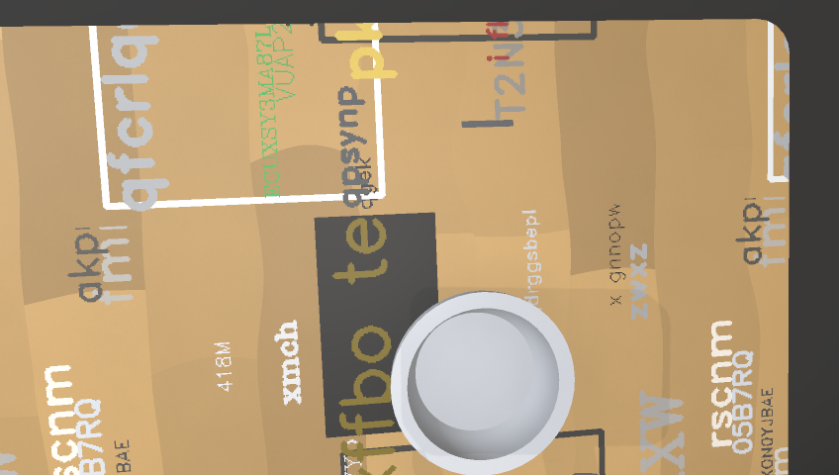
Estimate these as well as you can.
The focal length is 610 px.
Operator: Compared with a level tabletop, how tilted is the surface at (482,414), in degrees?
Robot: 0°
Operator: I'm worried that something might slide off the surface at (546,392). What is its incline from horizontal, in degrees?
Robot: 75°
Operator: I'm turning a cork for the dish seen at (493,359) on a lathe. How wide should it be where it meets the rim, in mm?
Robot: 47 millimetres
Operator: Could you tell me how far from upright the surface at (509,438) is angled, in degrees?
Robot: 16°
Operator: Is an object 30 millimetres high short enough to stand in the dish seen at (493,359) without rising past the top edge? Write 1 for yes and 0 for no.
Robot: 0
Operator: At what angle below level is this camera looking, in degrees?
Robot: 82°
